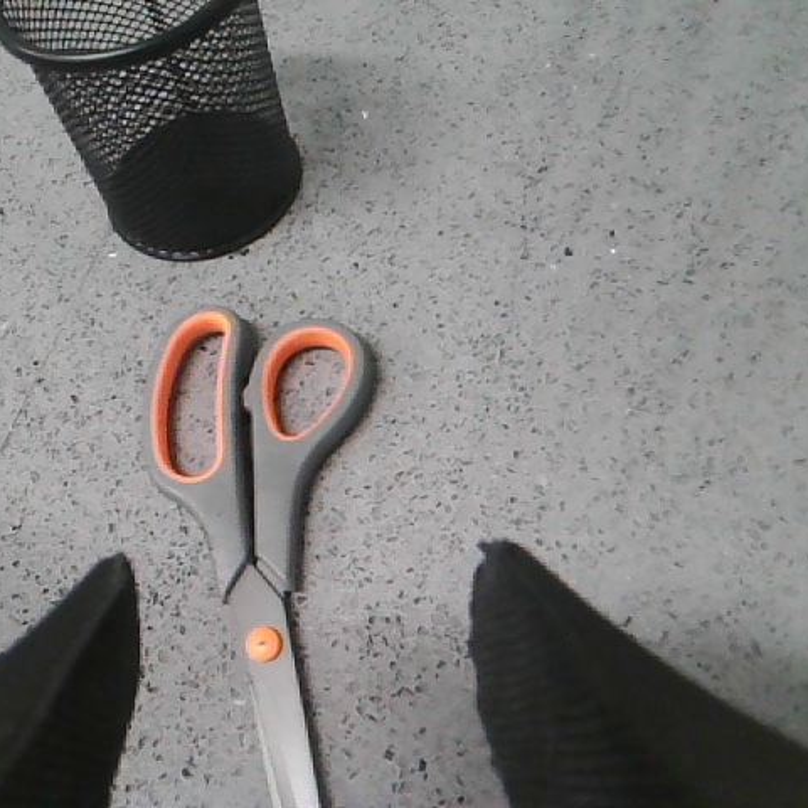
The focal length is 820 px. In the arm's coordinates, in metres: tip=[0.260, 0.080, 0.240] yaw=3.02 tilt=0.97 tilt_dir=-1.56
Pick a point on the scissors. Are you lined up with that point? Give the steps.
Scissors: at (246, 500)
Going straight down, the gripper lands at: (412, 764)
Offset right in the image: about -0.042 m
Offset up in the image: about 0.075 m
Image right, in the arm's axes = (cos(yaw), sin(yaw)) = (cos(3.02), sin(3.02)) = (-0.993, 0.121)
Image up, in the arm's axes = (-sin(yaw), cos(yaw)) = (-0.121, -0.993)
Move = offset right * image right + offset up * image up = -0.042 * (-0.993, 0.121) + 0.075 * (-0.121, -0.993) = (0.033, -0.080) m
Target = tip + move = (0.260, 0.080) + (0.033, -0.080) = (0.293, 0.000) m
Distance to move = sqrt(0.033^2 + (-0.080)^2) = 0.087 m
Lined up (within 0.02 m)? 0.087 >= 0.02, so no
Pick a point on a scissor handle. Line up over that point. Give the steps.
Scissor handle: at (288, 462)
Going straight down, the gripper lands at: (412, 764)
Offset right in the image: about -0.029 m
Offset up in the image: about 0.086 m
Image right, in the arm's axes = (cos(yaw), sin(yaw)) = (cos(3.02), sin(3.02)) = (-0.993, 0.121)
Image up, in the arm's axes = (-sin(yaw), cos(yaw)) = (-0.121, -0.993)
Move = offset right * image right + offset up * image up = -0.029 * (-0.993, 0.121) + 0.086 * (-0.121, -0.993) = (0.018, -0.089) m
Target = tip + move = (0.260, 0.080) + (0.018, -0.089) = (0.278, -0.009) m
Distance to move = sqrt(0.018^2 + (-0.089)^2) = 0.091 m
Lined up before moving (within 0.02 m)? 0.091 >= 0.02, so no
